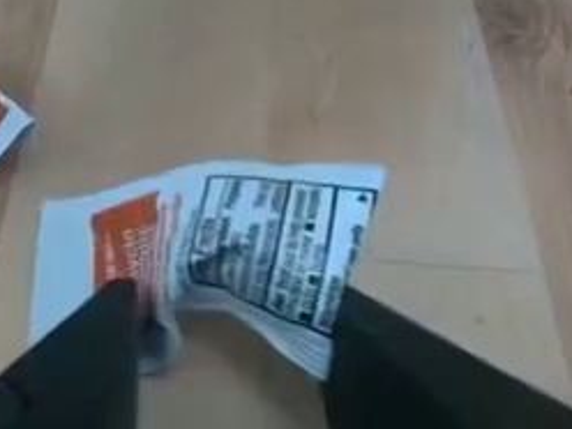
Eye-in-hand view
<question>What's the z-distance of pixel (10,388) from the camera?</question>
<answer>7.0 cm.</answer>
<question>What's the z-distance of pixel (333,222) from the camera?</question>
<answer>9.6 cm.</answer>
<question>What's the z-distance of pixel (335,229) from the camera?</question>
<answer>9.6 cm.</answer>
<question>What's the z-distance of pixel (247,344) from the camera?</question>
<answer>11.3 cm.</answer>
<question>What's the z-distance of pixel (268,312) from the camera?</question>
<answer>10.0 cm.</answer>
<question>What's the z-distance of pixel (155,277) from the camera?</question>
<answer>10.5 cm.</answer>
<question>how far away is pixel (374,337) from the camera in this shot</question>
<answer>9.0 cm.</answer>
